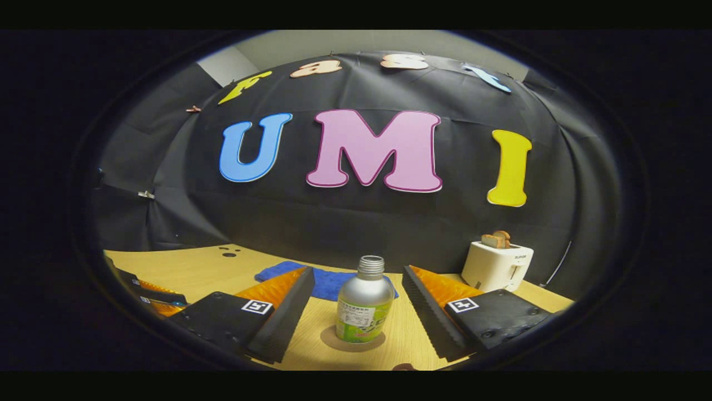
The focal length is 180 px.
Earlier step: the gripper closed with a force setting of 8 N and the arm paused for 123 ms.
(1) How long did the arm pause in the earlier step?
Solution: 123 ms
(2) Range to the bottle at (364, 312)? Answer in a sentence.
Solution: The depth of the bottle at (364, 312) is 16.8 cm.
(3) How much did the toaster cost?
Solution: Can't tell from the photo
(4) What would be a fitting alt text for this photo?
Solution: A gripper reaches toward a metallic bottle on a wooden table, with colourful letters on a black backdrop behind it.
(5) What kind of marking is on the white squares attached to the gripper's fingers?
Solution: Black-and-white square tag patterns
